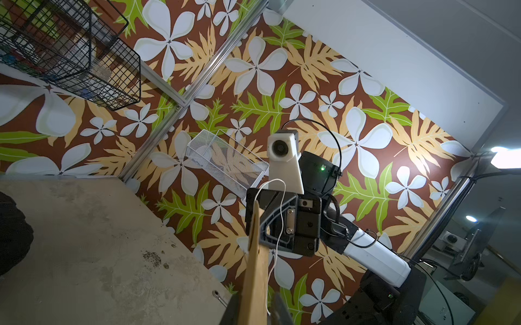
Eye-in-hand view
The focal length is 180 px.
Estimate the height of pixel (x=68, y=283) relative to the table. About 0.000m
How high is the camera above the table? About 0.381m
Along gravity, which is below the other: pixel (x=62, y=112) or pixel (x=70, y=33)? Pixel (x=62, y=112)
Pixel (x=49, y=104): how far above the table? About 0.173m
